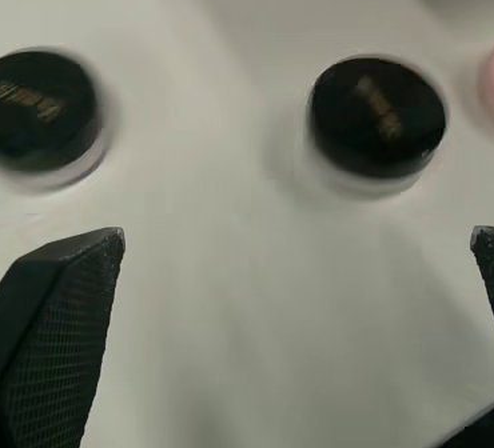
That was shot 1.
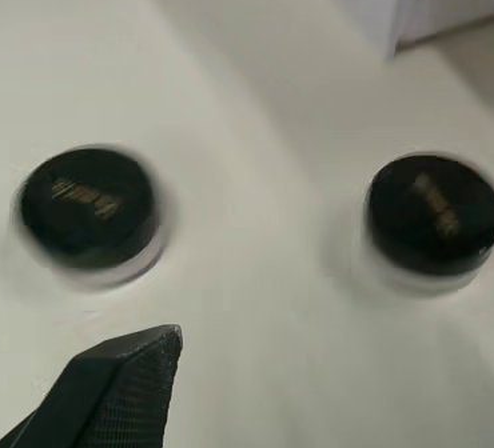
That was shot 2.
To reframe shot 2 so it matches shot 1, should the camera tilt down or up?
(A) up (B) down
(B) down
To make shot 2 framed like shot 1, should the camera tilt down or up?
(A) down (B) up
(A) down
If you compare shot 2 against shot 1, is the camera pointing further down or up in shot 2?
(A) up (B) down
(A) up
